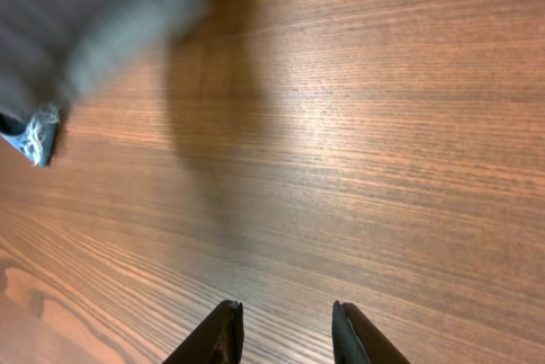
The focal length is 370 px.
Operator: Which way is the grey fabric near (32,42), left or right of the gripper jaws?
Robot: left
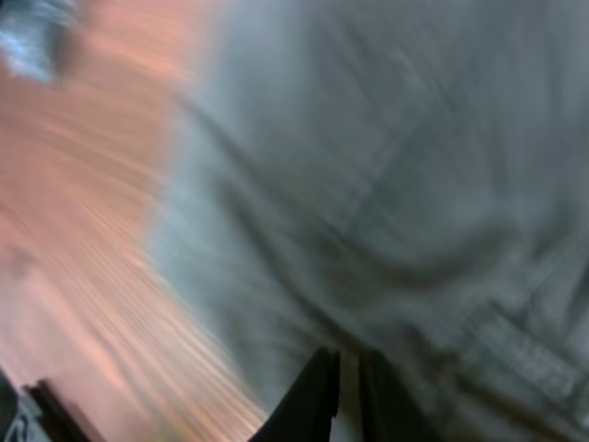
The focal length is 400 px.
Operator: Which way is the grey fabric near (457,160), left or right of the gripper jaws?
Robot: right
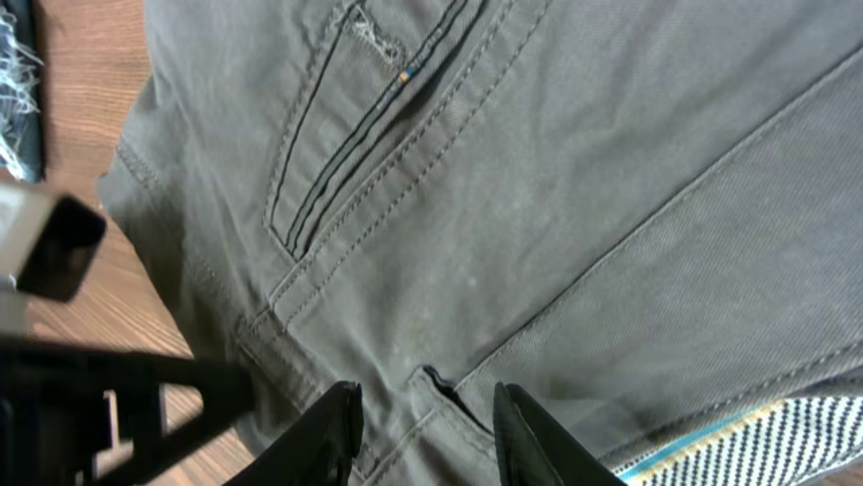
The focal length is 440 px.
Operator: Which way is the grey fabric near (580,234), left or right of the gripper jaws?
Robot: right
